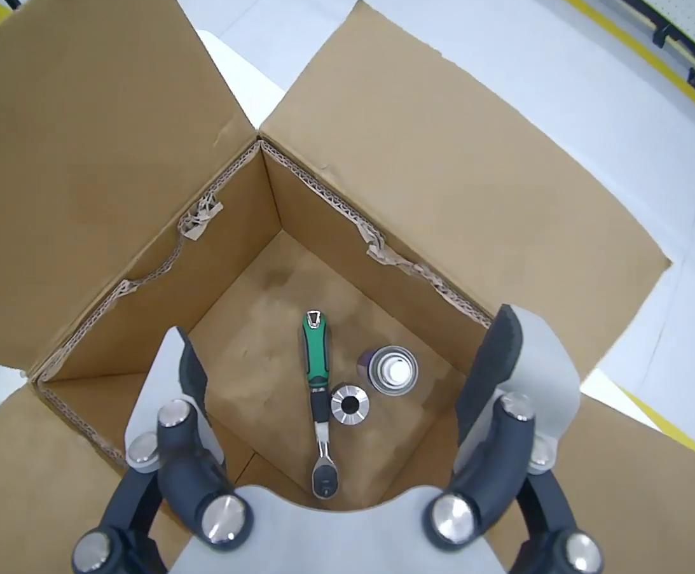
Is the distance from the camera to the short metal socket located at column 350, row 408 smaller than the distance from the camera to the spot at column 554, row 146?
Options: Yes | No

No

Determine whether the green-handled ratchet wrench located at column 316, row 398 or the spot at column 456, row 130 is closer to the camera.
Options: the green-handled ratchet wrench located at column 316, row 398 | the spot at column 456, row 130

the spot at column 456, row 130

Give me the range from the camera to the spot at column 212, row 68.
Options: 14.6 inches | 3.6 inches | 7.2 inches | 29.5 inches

7.2 inches

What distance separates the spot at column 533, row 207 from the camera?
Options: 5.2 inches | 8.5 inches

8.5 inches

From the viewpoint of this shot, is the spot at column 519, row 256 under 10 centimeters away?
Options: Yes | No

No

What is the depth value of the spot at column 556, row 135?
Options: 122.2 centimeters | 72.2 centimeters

122.2 centimeters

